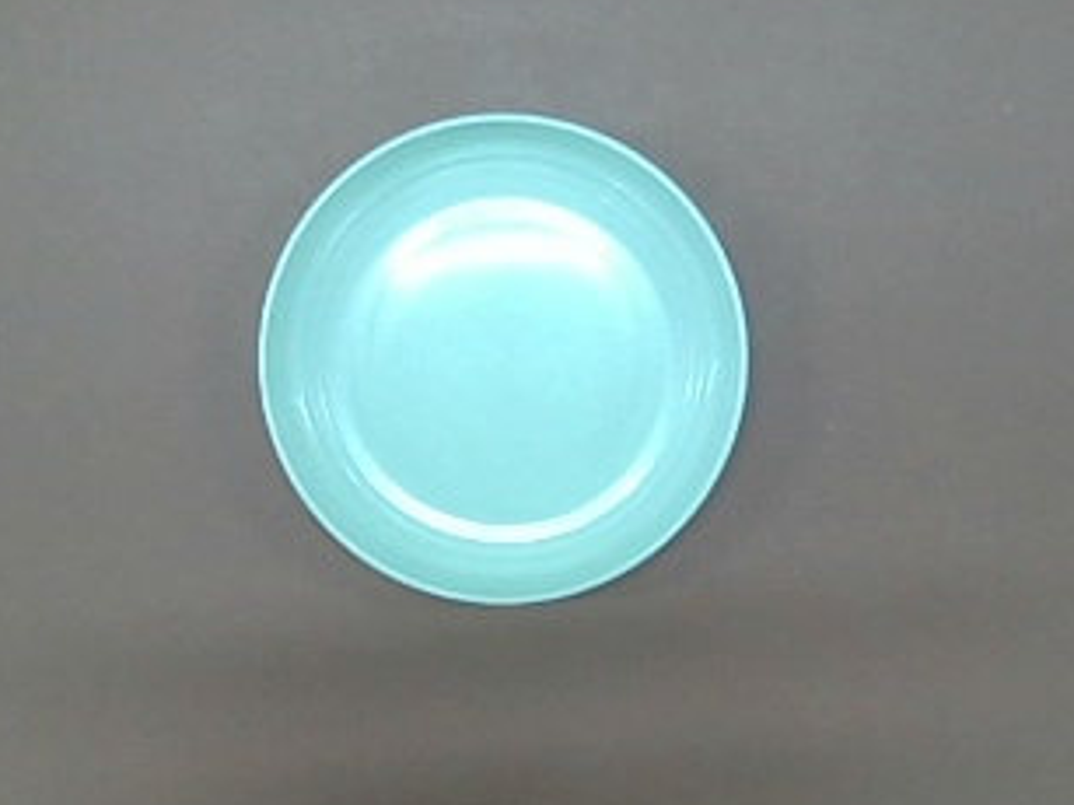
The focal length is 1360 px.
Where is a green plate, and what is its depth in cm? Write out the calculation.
Location: (505, 348)
Edge pixels: (260, 360), (746, 360)
Apparent size = 746 - 260 = 486 px
Actual size ~ 19.7 cm
Depth = focal length * actual size / apparent size = 1360 * 19.7 / 486 = 55.1 cm
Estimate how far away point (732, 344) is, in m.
0.55
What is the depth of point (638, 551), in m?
0.56
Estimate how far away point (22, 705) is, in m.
0.59
